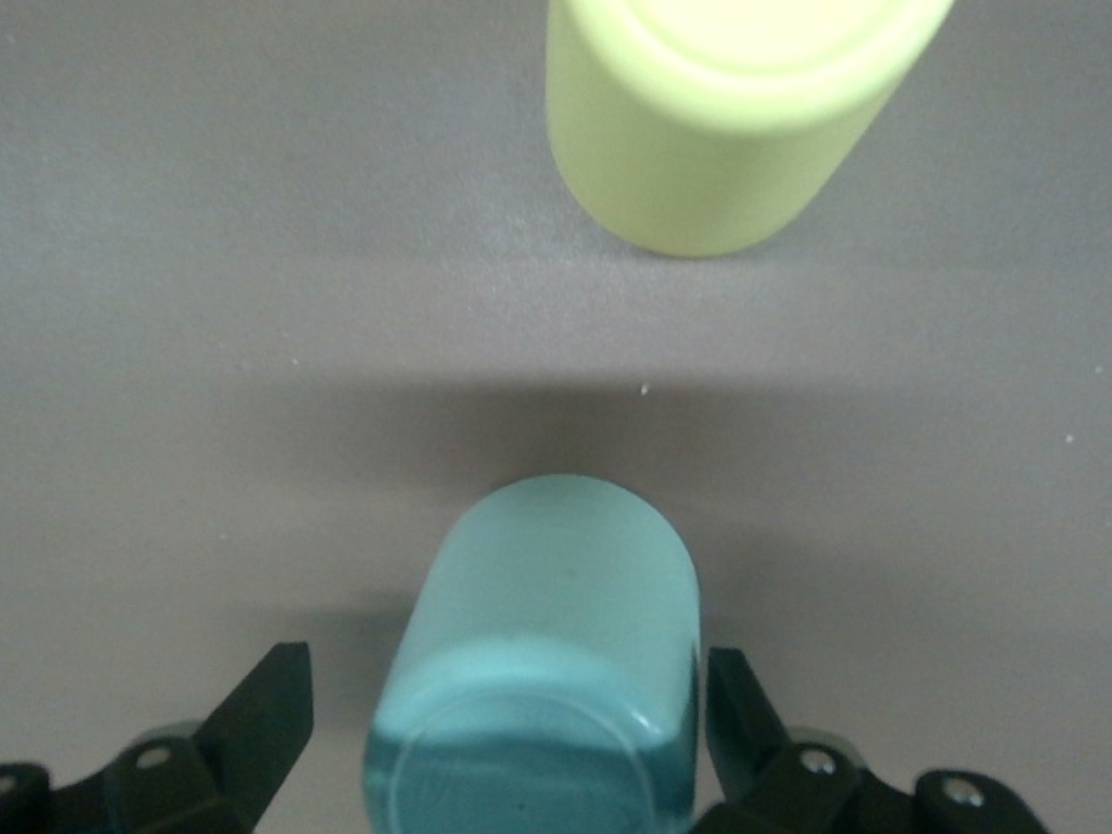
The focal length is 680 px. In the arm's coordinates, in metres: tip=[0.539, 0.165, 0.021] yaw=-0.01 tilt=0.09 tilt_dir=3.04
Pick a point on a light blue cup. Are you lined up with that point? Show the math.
Light blue cup: at (534, 713)
Spot straight below the gripper: (516, 664)
Offset right in the image ≈ 0.012 m
Offset up in the image ≈ 0.021 m (measured parallel to the ground, though from here the point appears below the landing spot)
Image right, in the arm's axes = (cos(yaw), sin(yaw)) = (cos(-0.01), sin(-0.01)) = (1.000, -0.010)
Image up, in the arm's axes = (-sin(yaw), cos(yaw)) = (0.010, 1.000)
Move = offset right × image right + offset up × image up = 0.012 × (1.000, -0.010) + 0.021 × (0.010, 1.000) = (0.012, 0.021) m
Goal = tip + move = (0.539, 0.165) + (0.012, 0.021) = (0.551, 0.186) m
Distance to move = √(0.012² + 0.021²) = 0.024 m
Lined up (within 0.02 m)? 0.024 ≥ 0.02, so no
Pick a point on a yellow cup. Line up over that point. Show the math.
Yellow cup: at (704, 117)
Spot straight below the gripper: (516, 664)
Offset right in the image ≈ 0.038 m
Offset up in the image ≈ 0.110 m
Image right, in the arm's axes = (cos(yaw), sin(yaw)) = (cos(-0.01), sin(-0.01)) = (1.000, -0.010)
Image up, in the arm's axes = (-sin(yaw), cos(yaw)) = (0.010, 1.000)
Move = offset right × image right + offset up × image up = 0.038 × (1.000, -0.010) + 0.110 × (0.010, 1.000) = (0.039, 0.110) m
Goal = tip + move = (0.539, 0.165) + (0.039, 0.110) = (0.578, 0.275) m
Distance to move = √(0.039² + 0.110²) = 0.117 m
Lined up already (within 0.02 m)? 0.117 ≥ 0.02, so no
